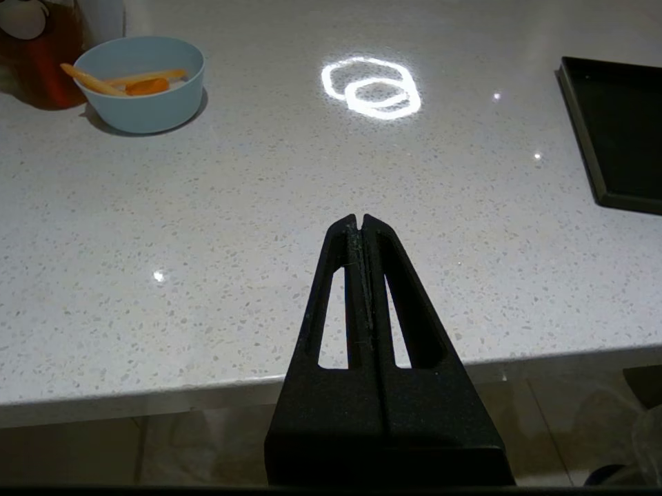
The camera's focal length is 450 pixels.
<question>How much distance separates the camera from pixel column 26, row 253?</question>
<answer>30.3 cm</answer>
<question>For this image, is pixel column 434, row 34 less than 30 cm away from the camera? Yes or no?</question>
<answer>no</answer>
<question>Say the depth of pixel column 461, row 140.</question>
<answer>41.5 cm</answer>
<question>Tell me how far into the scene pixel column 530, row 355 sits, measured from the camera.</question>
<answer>27.2 cm</answer>
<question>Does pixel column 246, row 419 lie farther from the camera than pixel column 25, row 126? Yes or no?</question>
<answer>yes</answer>
